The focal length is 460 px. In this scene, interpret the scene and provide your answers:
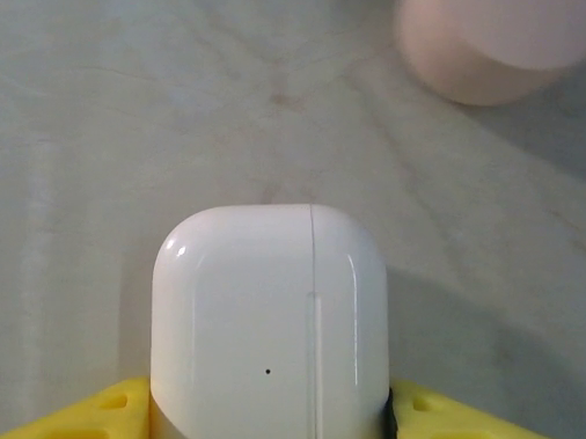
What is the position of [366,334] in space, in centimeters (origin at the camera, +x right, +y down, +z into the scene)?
(1.3, 2.0, 7.9)

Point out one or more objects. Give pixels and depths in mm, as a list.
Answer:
- pale pink case [506,28]: 89 mm
- white charging case [269,353]: 76 mm

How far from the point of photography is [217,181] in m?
0.102

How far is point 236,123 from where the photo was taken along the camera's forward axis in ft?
0.343

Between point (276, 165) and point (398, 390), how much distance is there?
0.054m

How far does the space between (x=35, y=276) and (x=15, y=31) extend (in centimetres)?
5.6

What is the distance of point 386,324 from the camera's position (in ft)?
0.272

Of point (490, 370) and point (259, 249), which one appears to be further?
point (490, 370)

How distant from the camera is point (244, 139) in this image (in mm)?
104

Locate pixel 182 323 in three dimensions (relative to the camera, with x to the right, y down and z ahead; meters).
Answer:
(-0.019, 0.018, 0.077)

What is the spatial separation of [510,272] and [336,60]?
0.064 m

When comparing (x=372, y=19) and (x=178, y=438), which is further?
(x=372, y=19)

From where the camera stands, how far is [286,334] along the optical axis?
77 mm

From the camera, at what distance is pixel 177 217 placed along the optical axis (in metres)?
0.100

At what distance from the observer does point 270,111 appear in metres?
0.106

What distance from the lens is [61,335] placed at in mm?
93

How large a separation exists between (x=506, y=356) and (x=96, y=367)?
0.091 metres

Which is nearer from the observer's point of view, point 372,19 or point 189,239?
point 189,239
